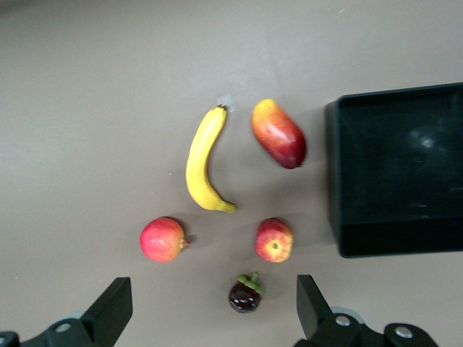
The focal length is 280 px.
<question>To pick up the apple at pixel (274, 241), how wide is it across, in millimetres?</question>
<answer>Something like 62 millimetres.</answer>
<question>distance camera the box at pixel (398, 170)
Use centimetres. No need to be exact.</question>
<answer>It's about 48 centimetres away.</answer>
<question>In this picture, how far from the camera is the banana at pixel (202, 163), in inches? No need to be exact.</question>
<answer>18 inches from the camera.</answer>
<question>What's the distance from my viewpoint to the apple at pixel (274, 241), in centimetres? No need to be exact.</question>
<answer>The camera is 47 centimetres from the apple at pixel (274, 241).</answer>
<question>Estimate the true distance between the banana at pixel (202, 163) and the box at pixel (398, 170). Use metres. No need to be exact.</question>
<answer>Close to 0.34 metres.</answer>
